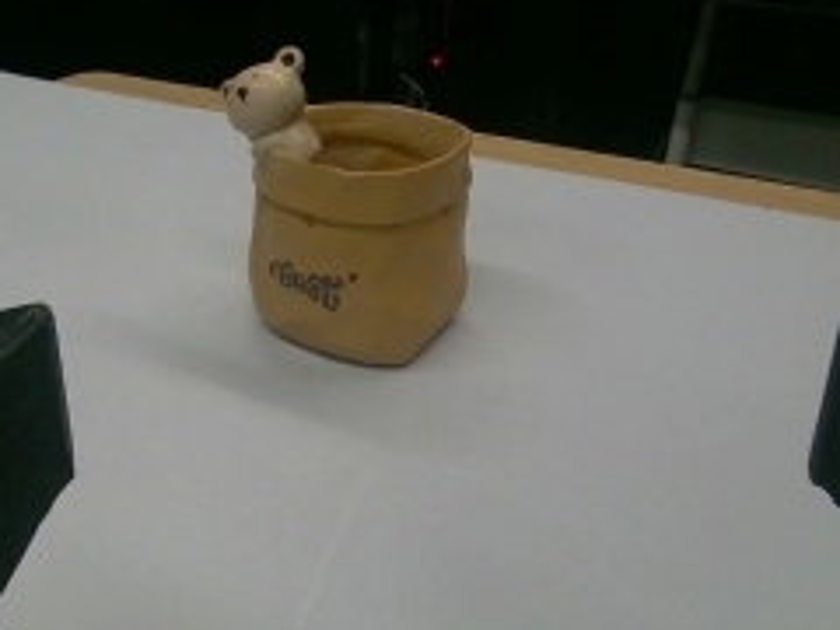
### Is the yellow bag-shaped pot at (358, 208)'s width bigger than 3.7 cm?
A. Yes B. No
A

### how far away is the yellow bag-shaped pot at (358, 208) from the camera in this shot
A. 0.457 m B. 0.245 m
B

